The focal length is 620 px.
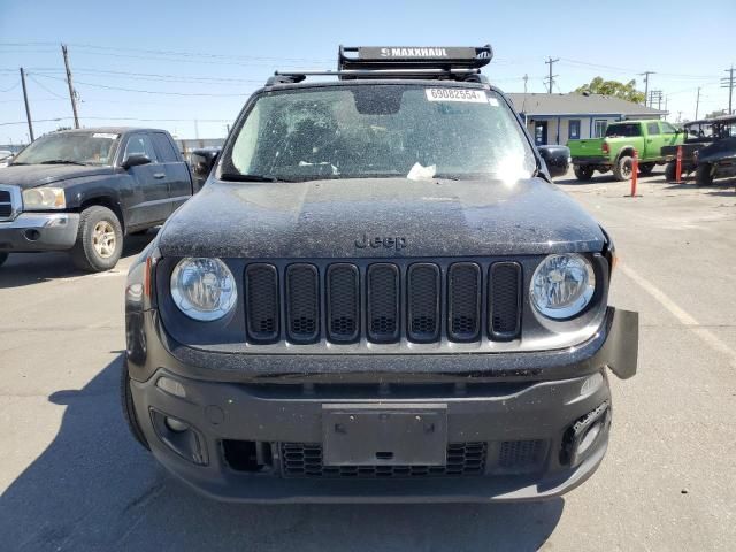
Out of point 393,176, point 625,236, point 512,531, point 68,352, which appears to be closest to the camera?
point 512,531

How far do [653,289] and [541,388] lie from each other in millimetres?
5257

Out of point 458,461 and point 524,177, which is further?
point 524,177

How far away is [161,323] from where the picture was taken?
226 cm

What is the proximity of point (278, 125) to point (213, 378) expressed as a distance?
6.16 feet

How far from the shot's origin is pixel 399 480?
7.44 feet

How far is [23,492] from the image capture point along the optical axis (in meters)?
2.95

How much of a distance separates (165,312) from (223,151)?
5.10ft

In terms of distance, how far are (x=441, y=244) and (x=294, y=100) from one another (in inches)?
77.2

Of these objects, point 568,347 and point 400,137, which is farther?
point 400,137

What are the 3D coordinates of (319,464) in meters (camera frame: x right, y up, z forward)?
(-0.18, -0.69, 2.26)

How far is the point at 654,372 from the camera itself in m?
4.34

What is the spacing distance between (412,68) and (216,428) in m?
3.89

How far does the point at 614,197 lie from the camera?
17.3m

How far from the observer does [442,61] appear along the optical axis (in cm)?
512

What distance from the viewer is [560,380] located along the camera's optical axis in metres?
2.17

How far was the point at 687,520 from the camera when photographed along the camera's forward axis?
2.65m

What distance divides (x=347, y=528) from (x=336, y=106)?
231 centimetres

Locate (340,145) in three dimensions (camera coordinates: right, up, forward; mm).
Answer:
(-150, 723, 3412)

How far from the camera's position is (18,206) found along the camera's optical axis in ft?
24.2

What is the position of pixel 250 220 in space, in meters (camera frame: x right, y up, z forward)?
(-0.46, 0.22, 2.39)

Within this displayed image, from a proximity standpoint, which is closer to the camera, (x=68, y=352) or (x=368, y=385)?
(x=368, y=385)

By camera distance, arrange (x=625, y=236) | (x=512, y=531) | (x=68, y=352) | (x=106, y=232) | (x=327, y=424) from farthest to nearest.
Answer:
(x=625, y=236)
(x=106, y=232)
(x=68, y=352)
(x=512, y=531)
(x=327, y=424)
